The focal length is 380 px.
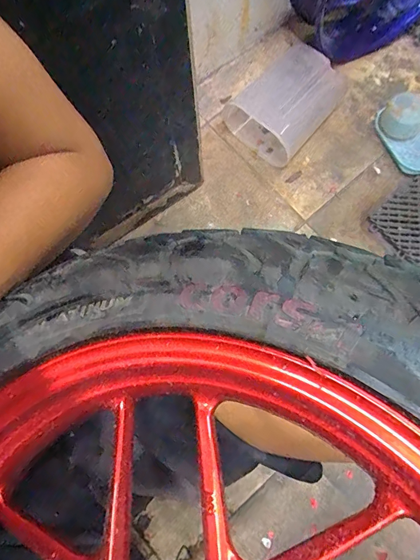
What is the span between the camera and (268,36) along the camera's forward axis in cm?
81.8

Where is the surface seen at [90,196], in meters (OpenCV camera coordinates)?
(-0.092, -0.064, 0.294)

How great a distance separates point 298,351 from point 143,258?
0.327ft

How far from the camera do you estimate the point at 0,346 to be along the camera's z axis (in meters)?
0.236

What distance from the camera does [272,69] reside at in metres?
0.798

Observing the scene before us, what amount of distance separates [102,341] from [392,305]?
6.08 inches

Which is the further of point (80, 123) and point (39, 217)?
point (80, 123)

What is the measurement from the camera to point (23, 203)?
0.812ft

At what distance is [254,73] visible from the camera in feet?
2.656

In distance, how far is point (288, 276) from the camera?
0.616 ft

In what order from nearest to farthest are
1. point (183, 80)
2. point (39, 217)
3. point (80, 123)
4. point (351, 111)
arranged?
point (39, 217), point (80, 123), point (183, 80), point (351, 111)

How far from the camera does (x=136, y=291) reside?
8.56 inches

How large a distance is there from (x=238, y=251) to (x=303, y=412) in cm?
8.9

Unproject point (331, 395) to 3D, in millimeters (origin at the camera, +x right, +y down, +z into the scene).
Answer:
(56, 53, 176)

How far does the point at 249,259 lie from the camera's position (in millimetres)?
197

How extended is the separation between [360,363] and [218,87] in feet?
2.626

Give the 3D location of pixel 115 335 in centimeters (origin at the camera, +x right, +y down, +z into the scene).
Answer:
(-5.4, 3.2, 22.0)

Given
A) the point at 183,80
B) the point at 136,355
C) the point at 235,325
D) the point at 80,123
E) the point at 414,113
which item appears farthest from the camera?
the point at 414,113

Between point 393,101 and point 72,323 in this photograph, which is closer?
point 72,323

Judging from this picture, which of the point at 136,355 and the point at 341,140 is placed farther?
the point at 341,140

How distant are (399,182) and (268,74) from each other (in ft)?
1.139

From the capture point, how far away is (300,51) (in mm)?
761

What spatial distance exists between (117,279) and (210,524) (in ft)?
0.472
